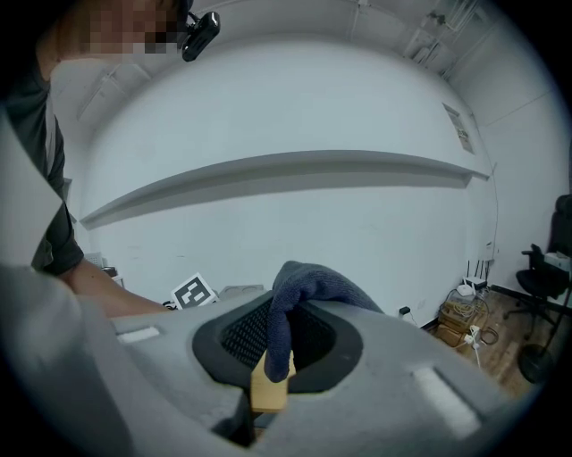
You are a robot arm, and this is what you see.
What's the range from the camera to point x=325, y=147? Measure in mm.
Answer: Around 609 mm
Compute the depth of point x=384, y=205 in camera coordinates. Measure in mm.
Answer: Around 758 mm
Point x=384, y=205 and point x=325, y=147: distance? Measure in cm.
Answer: Around 53.7 cm
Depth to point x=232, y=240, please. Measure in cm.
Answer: Around 78.7 cm
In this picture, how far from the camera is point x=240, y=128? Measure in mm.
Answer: Around 618 mm
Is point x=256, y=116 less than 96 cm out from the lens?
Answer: Yes
